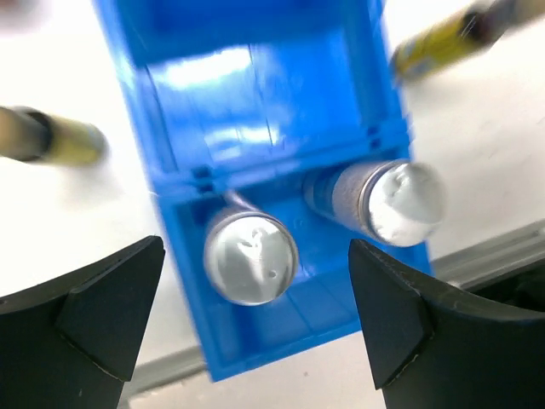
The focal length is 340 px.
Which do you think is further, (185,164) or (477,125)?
(477,125)

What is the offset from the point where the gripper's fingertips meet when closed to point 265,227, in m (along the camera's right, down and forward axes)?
(0.005, -0.004, 0.058)

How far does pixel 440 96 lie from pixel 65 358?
43.1 centimetres

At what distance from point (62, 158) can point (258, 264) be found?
167 millimetres

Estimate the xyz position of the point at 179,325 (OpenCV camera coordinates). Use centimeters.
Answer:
(-9.4, 12.7, 36.1)

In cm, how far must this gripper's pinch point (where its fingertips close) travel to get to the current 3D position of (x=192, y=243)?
11.7

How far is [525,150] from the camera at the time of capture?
0.42m

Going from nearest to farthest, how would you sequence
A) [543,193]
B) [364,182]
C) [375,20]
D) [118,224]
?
1. [364,182]
2. [375,20]
3. [118,224]
4. [543,193]

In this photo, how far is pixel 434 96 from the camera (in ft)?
1.27

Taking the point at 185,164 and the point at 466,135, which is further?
the point at 466,135

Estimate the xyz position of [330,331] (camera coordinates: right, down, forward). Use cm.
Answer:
(5.3, 10.2, 27.5)

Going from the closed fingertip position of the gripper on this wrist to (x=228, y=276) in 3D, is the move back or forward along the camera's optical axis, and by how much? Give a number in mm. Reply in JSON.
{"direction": "forward", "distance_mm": 56}

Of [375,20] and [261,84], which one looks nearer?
[375,20]

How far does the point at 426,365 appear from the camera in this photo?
0.08 m

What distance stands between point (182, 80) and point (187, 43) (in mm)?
36

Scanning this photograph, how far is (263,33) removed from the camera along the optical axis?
338 mm

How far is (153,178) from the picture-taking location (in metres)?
0.23

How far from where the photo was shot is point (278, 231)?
20.9cm

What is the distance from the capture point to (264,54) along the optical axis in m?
0.34

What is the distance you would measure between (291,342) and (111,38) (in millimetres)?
257

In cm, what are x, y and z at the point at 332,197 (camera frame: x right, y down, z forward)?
(5.6, -0.9, 28.0)

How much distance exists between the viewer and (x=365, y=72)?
33.7 cm

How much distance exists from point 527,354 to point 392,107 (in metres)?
0.30

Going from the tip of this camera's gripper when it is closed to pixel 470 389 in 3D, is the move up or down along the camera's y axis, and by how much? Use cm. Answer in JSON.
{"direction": "down", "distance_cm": 1.9}

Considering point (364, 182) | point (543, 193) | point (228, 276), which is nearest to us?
point (228, 276)

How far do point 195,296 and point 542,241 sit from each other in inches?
18.32

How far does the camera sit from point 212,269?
0.676 feet
